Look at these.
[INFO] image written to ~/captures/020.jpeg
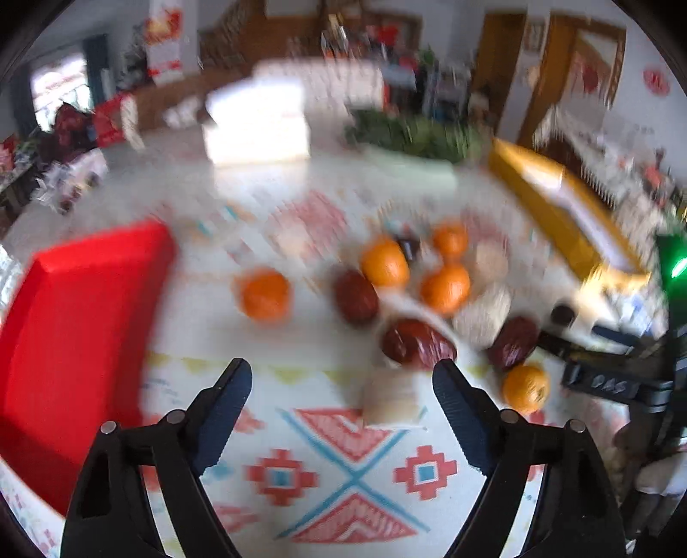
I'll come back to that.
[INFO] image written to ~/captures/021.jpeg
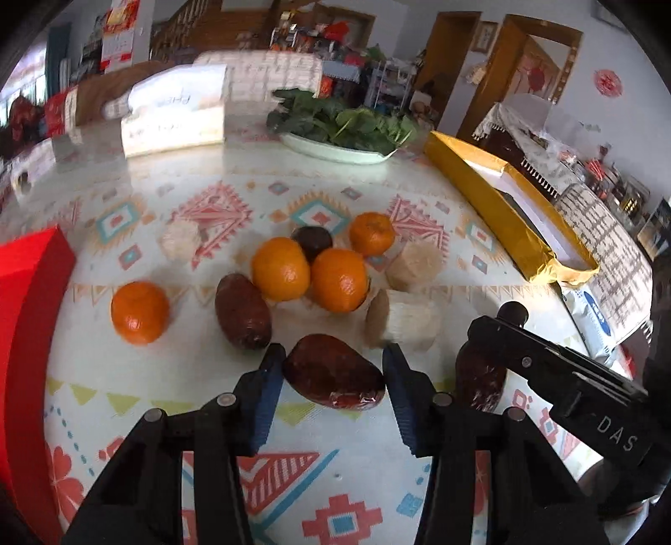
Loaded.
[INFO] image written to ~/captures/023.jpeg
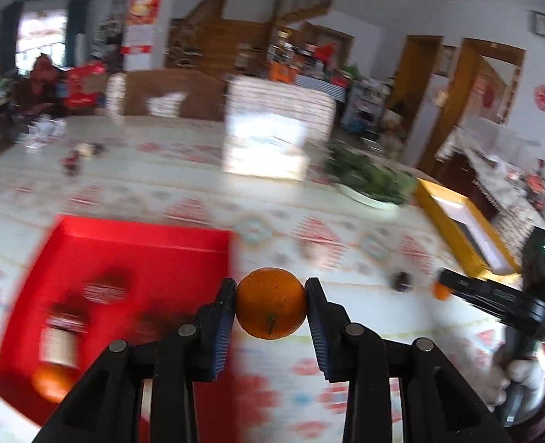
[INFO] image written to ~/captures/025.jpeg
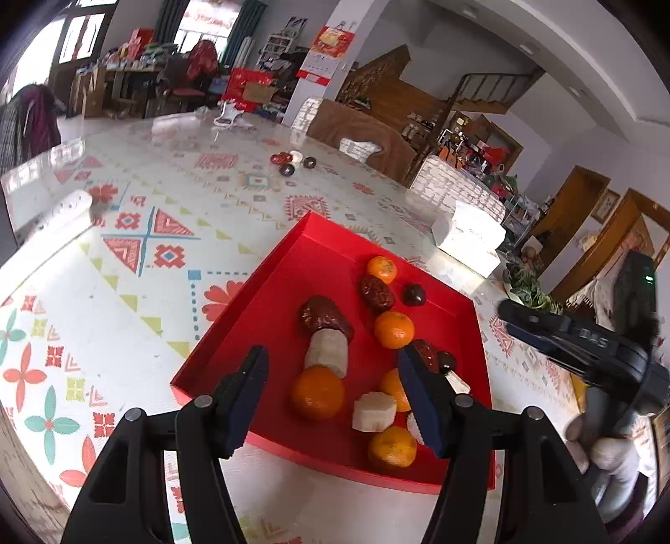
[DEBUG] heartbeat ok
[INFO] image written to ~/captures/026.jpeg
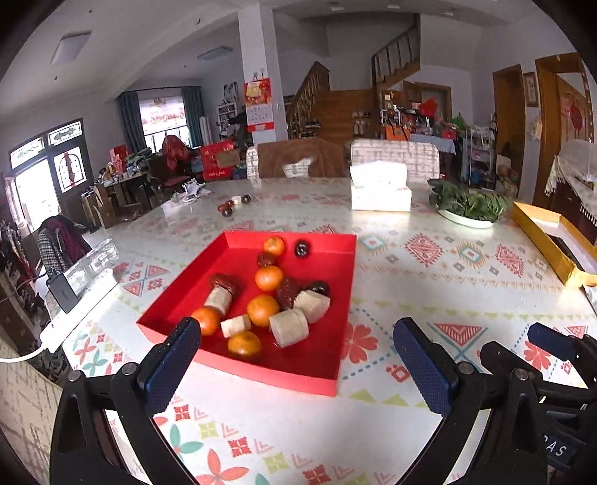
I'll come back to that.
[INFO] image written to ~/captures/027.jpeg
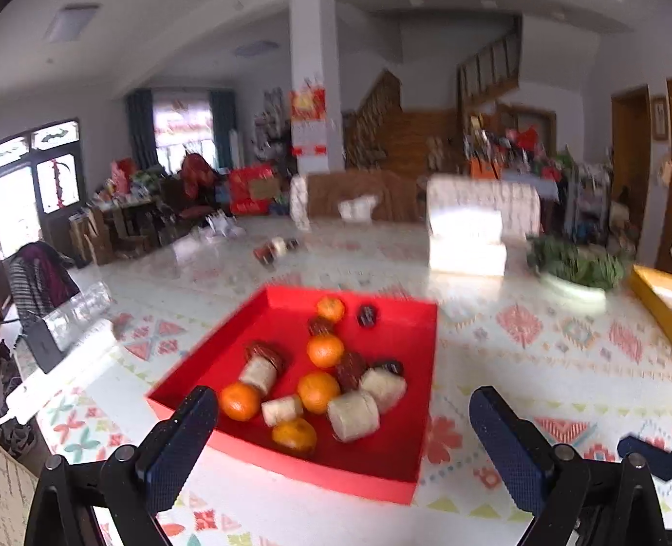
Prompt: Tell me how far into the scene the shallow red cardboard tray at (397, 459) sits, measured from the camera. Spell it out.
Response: one hundred eighty-seven millimetres

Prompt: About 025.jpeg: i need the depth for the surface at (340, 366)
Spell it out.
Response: one hundred sixty-seven millimetres

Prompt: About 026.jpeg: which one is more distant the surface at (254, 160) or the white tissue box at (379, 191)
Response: the surface at (254, 160)

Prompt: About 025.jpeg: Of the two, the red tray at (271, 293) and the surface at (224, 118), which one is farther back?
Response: the surface at (224, 118)

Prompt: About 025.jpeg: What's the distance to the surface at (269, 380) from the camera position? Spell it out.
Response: one hundred sixty-three millimetres

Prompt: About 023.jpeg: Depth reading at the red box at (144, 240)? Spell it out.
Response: two hundred forty-two millimetres

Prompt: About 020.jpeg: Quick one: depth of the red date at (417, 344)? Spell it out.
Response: one hundred thirty-five millimetres

